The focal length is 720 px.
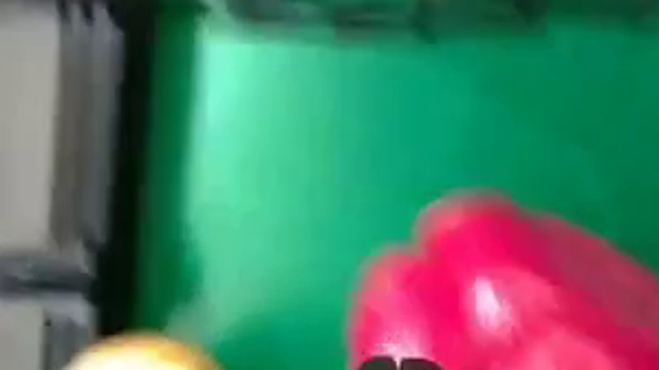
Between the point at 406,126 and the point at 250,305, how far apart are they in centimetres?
7.4

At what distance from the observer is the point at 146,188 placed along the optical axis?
0.24 meters

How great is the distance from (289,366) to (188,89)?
0.10 metres

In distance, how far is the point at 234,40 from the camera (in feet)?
0.73

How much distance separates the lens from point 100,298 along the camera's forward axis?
0.23 meters

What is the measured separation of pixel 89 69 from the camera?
0.804 feet

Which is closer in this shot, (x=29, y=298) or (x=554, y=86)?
(x=554, y=86)

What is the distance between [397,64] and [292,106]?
0.04 metres

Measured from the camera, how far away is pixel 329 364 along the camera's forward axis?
0.643 ft

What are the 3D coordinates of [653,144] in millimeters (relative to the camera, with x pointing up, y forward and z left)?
(8, 148, -67)

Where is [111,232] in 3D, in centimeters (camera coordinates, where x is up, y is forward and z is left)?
(-1.6, 23.8, 7.2)

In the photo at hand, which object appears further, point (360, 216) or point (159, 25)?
point (159, 25)

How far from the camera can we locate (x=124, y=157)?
24.1 centimetres

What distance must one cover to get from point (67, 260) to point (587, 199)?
172 millimetres

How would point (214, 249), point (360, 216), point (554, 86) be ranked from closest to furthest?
point (554, 86), point (360, 216), point (214, 249)

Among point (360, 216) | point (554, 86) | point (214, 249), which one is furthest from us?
point (214, 249)

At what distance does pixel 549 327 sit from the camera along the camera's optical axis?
0.332ft

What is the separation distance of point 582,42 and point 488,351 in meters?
0.08

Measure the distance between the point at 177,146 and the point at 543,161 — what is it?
0.12 m

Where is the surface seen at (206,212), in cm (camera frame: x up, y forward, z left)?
(-0.9, 22.9, 3.9)

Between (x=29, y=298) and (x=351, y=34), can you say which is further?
(x=29, y=298)

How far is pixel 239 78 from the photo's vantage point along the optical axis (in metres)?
0.22

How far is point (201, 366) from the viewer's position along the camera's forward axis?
197mm
